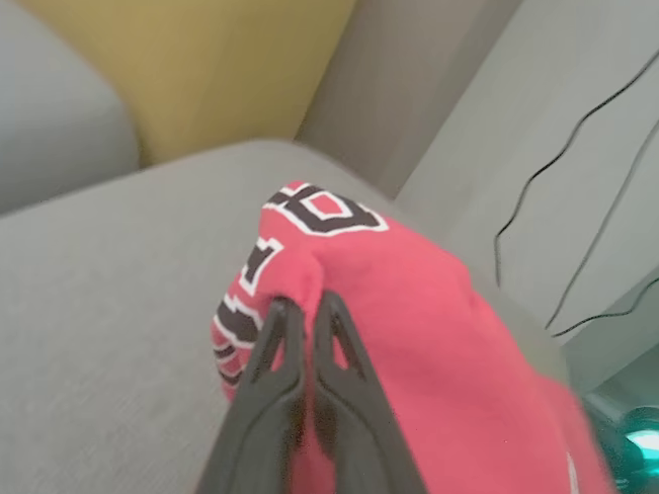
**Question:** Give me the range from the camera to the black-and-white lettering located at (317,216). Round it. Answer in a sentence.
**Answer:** The camera's distance to the black-and-white lettering located at (317,216) comes out to 13 centimeters.

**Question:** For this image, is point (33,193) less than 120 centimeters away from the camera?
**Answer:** yes

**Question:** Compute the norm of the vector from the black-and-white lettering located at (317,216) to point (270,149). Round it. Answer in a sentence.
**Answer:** From the black-and-white lettering located at (317,216) to point (270,149) it is 53 centimeters.

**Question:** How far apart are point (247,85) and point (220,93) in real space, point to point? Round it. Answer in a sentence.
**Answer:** Point (220,93) lies at a distance from point (247,85) of about 4 centimeters.

